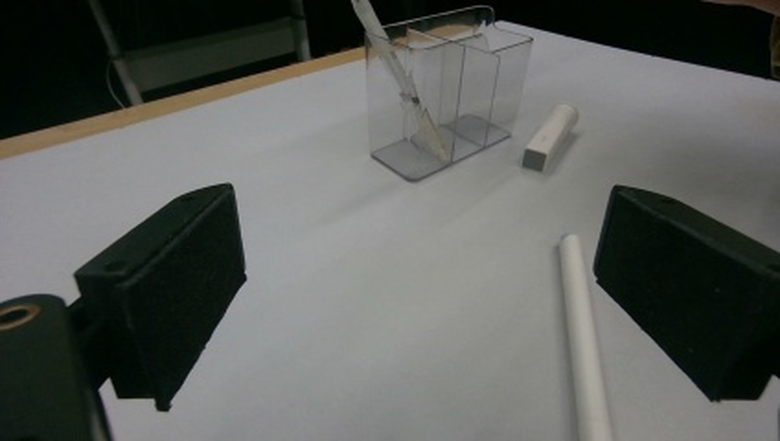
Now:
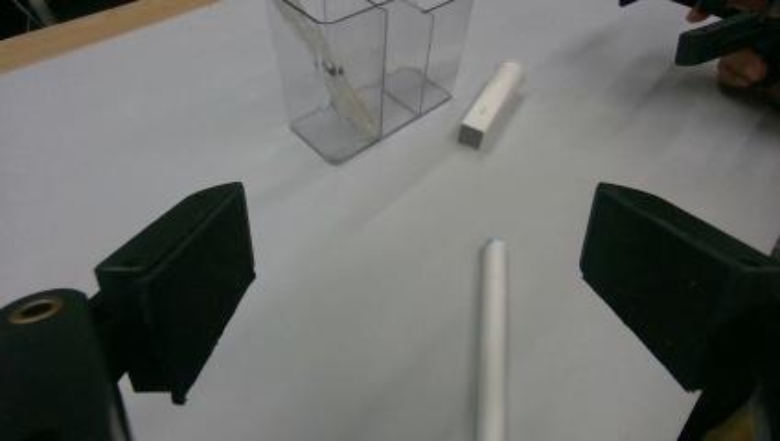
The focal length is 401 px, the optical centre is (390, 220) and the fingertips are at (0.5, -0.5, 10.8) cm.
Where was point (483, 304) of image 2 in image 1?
[565, 286]
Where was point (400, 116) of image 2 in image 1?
[468, 147]
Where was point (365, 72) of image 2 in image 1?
[441, 103]
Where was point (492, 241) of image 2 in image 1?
[566, 236]
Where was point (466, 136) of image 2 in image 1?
[530, 160]
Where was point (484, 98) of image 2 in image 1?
[544, 129]
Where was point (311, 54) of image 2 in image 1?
[398, 86]
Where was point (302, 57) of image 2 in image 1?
[390, 93]
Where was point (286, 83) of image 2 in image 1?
[370, 119]
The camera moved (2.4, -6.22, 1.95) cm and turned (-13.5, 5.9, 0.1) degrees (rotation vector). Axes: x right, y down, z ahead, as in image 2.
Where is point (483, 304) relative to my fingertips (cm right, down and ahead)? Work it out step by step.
In image 1: (565, 286)
Lens distortion: small
Without the rotation = (565, 286) rotated by (13.5, -5.9, -0.1) degrees = (516, 190)
Shift in y = 190 − 304 = -114 px
Pixels from centre = 190 − 220 = -30 px
Depth = (focal length × move down − pixels from centre × move ahead) ÷ shift = (401 × (-6.22) − (-30) × 1.95) ÷ (-114) = (-2494.22 − (-58.5)) ÷ (-114) = -2435.72 ÷ (-114) = 21.4 cm
Right of the camera = (x − centre x) × depth ÷ focal length = (483 − 390) × 21.4 ÷ 401 = 5.0 cm
Down from the camera = (y − centre y) × depth ÷ focal length = (304 − 220) × 21.4 ÷ 401 = 4.5 cm
Offset = (right, down, depth) − fingertips = (5.0, 4.5, 21.4) − (0.5, -0.5, 10.8) = (4.5, 5.0, 10.6) cm
Would closing now pinch that exact spot? no
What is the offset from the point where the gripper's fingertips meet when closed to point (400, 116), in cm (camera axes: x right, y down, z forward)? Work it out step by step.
In image 1: (468, 147)
Lens distortion: small
Without the rotation = (468, 147) rotated by (13.5, -5.9, -0.1) degrees = (430, 45)
Shift in y = 45 − 116 = -71 px
Pixels from centre = 45 − 220 = -175 px
Depth = (focal length × move down − pixels from centre × move ahead) ÷ shift = (401 × (-6.22) − (-175) × 1.95) ÷ (-71) = (-2494.22 − (-341.25)) ÷ (-71) = -2152.97 ÷ (-71) = 30.3 cm
Right of the camera = (x − centre x) × depth ÷ focal length = (400 − 390) × 30.3 ÷ 401 = 0.8 cm
Down from the camera = (y − centre y) × depth ÷ focal length = (116 − 220) × 30.3 ÷ 401 = -7.9 cm
Offset = (right, down, depth) − fingertips = (0.8, -7.9, 30.3) − (0.5, -0.5, 10.8) = (0.3, -7.4, 19.5) cm
Would closing now pinch that exact spot? no
